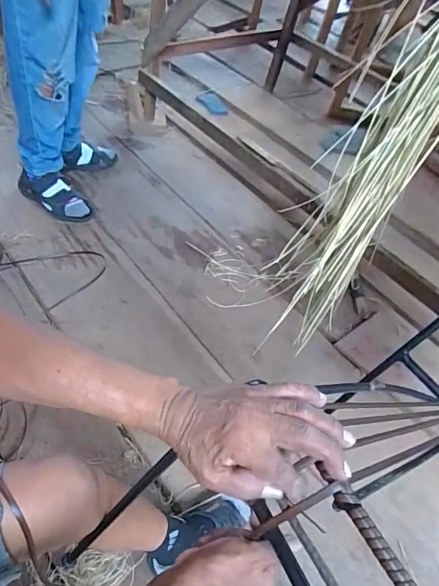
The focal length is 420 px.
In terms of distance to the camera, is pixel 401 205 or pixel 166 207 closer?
pixel 166 207

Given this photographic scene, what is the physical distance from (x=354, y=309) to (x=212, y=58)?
5.231ft

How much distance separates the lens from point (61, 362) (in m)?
0.323

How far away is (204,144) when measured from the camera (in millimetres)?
1747

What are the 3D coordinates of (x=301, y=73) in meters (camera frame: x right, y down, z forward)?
(0.358, -1.015, 2.375)

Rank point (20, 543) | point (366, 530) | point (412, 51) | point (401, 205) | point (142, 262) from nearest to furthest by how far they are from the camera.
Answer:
1. point (366, 530)
2. point (20, 543)
3. point (412, 51)
4. point (142, 262)
5. point (401, 205)

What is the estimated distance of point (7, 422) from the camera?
0.837 m

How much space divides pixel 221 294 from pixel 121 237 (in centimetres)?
37.7

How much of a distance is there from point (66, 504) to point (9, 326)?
0.830 ft

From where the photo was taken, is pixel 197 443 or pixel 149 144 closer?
pixel 197 443

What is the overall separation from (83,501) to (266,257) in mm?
991

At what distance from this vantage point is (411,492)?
0.912 meters

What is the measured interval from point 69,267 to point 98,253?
0.099 meters

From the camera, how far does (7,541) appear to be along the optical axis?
0.388 m

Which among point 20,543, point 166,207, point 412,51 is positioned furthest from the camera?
point 166,207

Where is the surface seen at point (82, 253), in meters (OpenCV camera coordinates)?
(-0.422, -0.109, 1.256)

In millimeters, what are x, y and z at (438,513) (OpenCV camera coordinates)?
(464, 482, 904)

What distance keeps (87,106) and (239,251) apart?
0.993 metres

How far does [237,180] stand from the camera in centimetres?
170.7

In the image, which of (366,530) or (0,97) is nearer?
(366,530)

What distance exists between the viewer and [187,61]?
2.225 metres

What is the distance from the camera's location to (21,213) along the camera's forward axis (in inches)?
53.22

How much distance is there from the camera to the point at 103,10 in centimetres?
127.1
